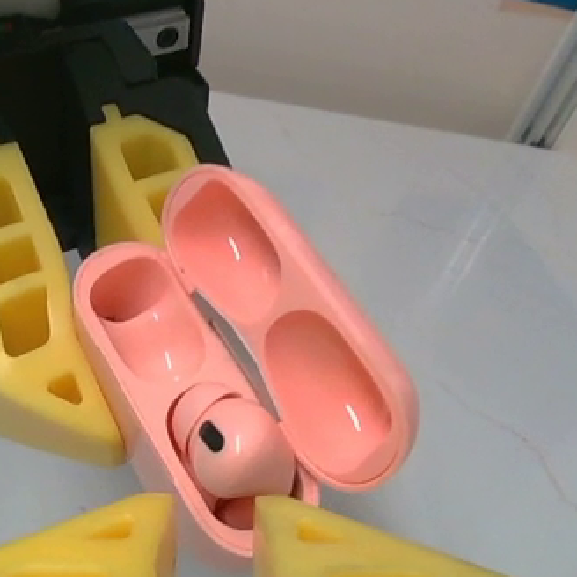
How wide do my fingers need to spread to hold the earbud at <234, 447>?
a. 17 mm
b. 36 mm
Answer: a
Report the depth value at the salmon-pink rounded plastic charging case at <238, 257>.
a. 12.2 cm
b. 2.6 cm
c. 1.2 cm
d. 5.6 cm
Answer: a
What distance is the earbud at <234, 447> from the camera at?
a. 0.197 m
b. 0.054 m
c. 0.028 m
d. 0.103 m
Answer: d
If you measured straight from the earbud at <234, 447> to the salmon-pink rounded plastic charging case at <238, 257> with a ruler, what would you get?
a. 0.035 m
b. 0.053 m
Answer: a
